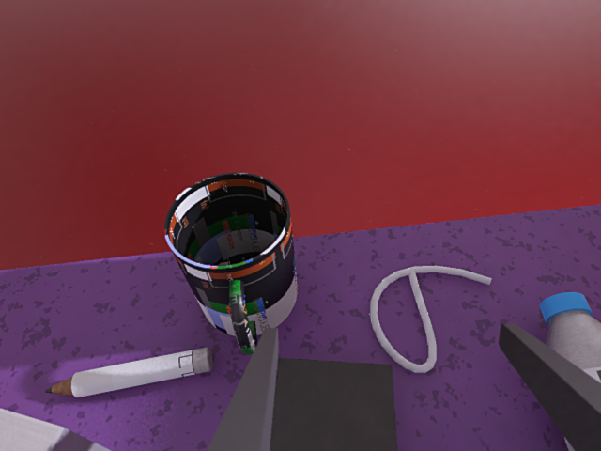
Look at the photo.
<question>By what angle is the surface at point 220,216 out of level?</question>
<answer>90 degrees</answer>
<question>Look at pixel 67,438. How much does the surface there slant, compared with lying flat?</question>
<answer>90 degrees</answer>
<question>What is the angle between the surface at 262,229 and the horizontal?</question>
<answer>89 degrees</answer>
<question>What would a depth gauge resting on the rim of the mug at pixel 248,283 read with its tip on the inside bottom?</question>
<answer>99 millimeters</answer>
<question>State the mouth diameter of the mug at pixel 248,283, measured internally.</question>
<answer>83 millimeters</answer>
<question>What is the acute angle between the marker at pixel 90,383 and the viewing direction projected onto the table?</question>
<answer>83 degrees</answer>
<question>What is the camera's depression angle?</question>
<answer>51 degrees</answer>
